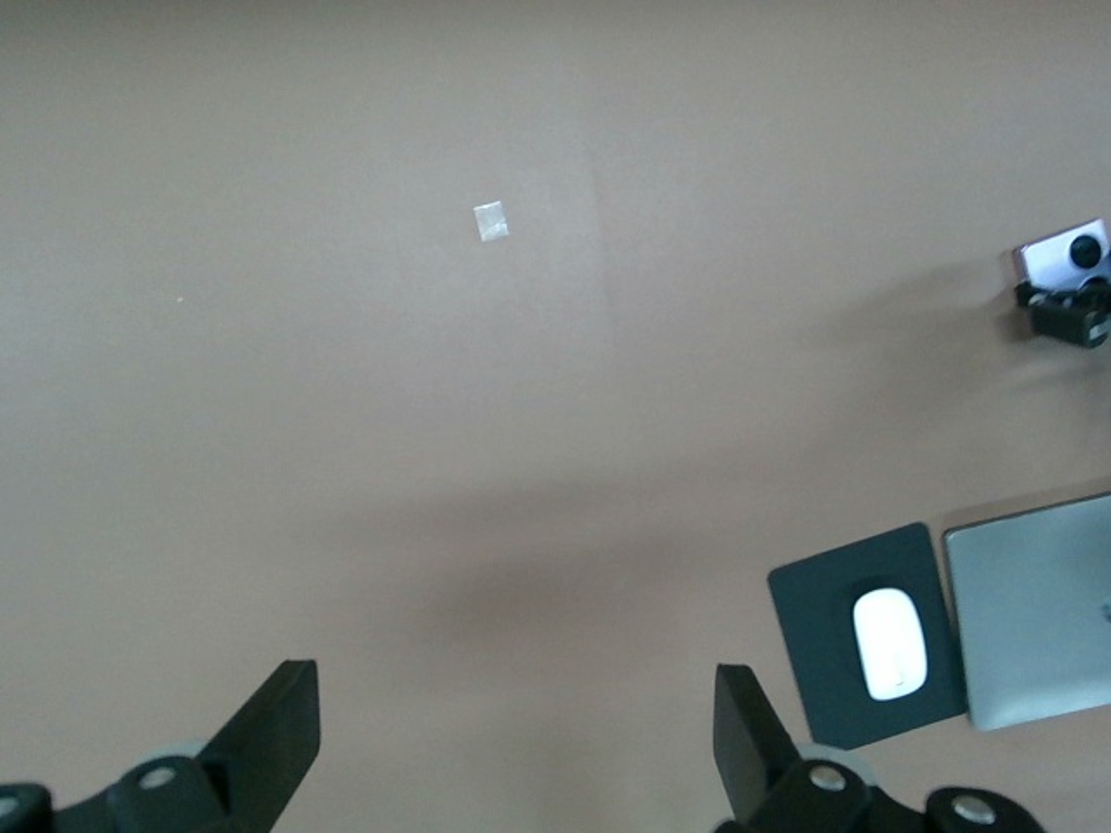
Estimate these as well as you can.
Can you tell whether the mouse is broader than 0.2 m? (yes/no)

No

For this image, determine the depth of the mouse. Answer in m. Digits only.

0.629

